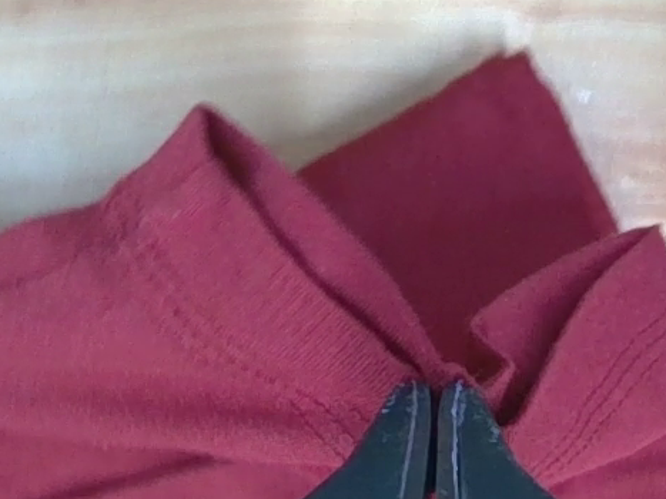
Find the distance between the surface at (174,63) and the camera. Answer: about 288 mm
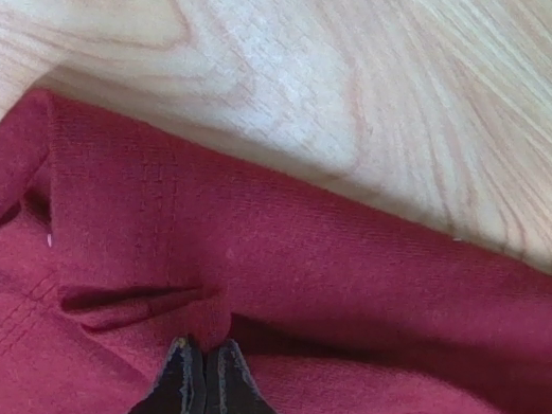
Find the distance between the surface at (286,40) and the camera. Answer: about 141 mm
